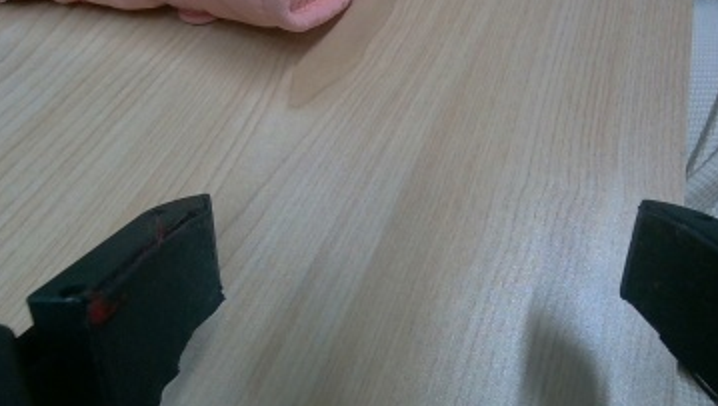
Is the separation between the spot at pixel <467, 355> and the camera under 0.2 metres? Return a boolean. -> True
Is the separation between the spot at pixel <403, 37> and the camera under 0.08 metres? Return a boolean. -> False
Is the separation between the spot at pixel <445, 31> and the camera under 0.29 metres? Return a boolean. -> True
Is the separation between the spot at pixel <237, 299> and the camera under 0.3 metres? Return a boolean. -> True
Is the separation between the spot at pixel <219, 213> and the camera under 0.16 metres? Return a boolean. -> True
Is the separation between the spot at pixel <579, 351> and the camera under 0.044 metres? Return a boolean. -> False
